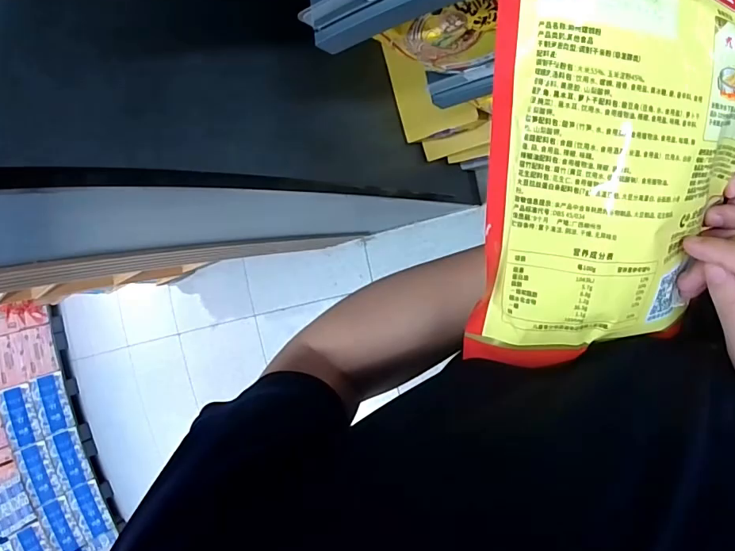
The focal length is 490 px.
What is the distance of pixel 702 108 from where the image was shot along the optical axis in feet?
0.565

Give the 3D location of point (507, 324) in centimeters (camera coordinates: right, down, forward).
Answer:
(7.3, 2.6, 24.9)

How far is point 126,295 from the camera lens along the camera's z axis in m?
2.474

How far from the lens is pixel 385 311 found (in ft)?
1.142

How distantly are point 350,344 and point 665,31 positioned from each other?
0.269 m

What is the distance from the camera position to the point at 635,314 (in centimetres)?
23.2

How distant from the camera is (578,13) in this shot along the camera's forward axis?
160 millimetres

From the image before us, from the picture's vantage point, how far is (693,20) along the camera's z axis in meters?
0.157

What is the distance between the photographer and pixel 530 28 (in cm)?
17.3

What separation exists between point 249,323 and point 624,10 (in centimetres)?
194.9

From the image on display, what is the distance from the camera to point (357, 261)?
5.482 feet

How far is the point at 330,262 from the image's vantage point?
1757 mm

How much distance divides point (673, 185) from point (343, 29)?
1.269 ft

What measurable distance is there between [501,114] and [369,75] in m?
0.773

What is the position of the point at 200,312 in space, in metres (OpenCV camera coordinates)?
(-0.791, 0.158, 2.173)

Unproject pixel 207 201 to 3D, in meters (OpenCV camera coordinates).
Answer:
(-0.576, -0.253, 1.640)
